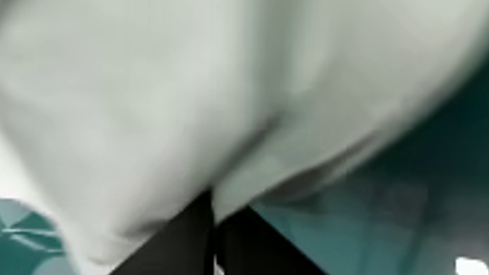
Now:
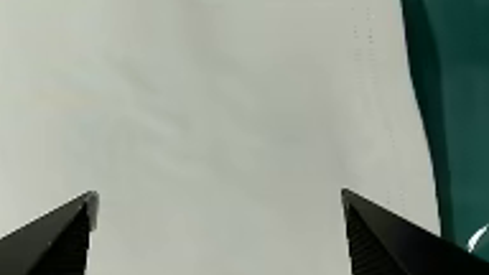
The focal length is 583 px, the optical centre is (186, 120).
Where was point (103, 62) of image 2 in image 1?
[384, 28]
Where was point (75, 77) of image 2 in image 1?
[292, 58]
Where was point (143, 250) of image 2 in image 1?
out of view
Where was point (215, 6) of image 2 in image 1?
out of view
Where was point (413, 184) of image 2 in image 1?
out of view
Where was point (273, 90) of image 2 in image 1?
out of view
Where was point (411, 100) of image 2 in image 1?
out of view
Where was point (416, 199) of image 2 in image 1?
out of view
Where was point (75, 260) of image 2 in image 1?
on the gripper
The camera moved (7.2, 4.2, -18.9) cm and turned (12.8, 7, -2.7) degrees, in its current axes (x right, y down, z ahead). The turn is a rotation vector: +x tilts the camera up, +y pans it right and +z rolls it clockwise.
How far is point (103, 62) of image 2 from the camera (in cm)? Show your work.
Match in image 1: (384, 28)
Lens distortion: small
Without the rotation = (384, 28) rotated by (-12.8, -7, 2.7) degrees = (307, 167)
Disparity in x = 307 - 103 = 204 px
Pixels from centre = 307 - 186 = 121 px
Depth = (focal length · move right - pixels from centre · move ahead) / disparity = (583 · 7.2 - 121 · (-18.9)) / 204 = (4197.6 - (-2286.9)) / 204 = 6484.5 / 204 = 31.8 cm
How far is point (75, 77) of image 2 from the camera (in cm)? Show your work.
Match in image 1: (292, 58)
Lens distortion: small
Without the rotation = (292, 58) rotated by (-12.8, -7, 2.7) degrees = (219, 192)
Disparity in x = 219 - 75 = 144 px
Pixels from centre = 219 - 186 = 33 px
Depth = (focal length · move right - pixels from centre · move ahead) / disparity = (583 · 7.2 - 33 · (-18.9)) / 144 = (4197.6 - (-623.7)) / 144 = 4821.3 / 144 = 33.5 cm
